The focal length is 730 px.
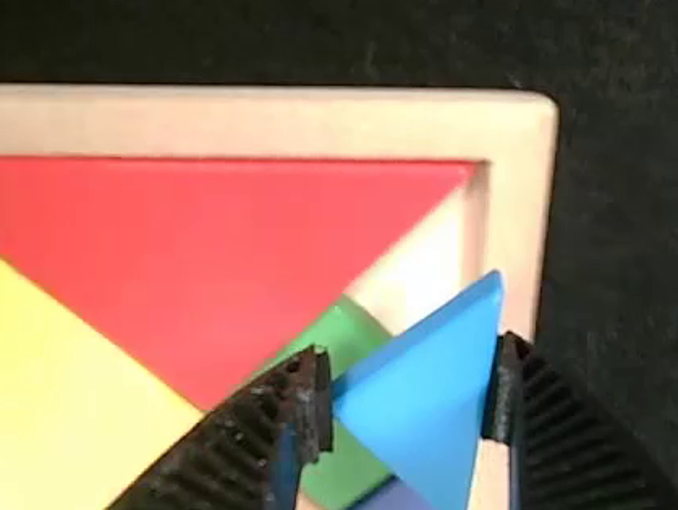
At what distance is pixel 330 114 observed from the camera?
12.6 cm

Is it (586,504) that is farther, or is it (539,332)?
(539,332)

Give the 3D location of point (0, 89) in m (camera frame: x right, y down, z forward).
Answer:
(-0.056, -0.027, 0.130)

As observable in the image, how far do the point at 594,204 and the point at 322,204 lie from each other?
0.05 m

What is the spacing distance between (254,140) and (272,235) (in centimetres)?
1.8

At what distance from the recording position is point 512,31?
4.74 inches

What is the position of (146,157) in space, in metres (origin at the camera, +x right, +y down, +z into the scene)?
(-0.033, -0.017, 0.132)

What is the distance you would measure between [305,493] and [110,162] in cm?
8.0

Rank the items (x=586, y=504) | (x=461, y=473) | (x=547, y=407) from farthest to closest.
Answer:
(x=461, y=473) → (x=547, y=407) → (x=586, y=504)

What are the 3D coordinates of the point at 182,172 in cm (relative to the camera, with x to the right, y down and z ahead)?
(-2.7, -1.4, 13.2)

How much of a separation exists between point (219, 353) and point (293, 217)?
0.109ft

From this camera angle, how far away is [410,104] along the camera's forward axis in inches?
4.89

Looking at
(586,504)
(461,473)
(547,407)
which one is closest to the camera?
(586,504)

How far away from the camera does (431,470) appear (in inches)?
5.12

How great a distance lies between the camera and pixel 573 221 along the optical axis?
133 millimetres

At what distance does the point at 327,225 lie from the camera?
0.14 metres

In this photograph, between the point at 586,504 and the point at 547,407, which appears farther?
the point at 547,407

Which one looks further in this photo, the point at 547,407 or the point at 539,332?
the point at 539,332

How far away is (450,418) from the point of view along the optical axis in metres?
0.13

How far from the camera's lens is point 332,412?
0.413ft

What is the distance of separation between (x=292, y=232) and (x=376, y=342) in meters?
0.03

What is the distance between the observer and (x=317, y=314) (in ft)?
0.47

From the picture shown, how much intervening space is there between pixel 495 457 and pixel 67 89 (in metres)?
0.11
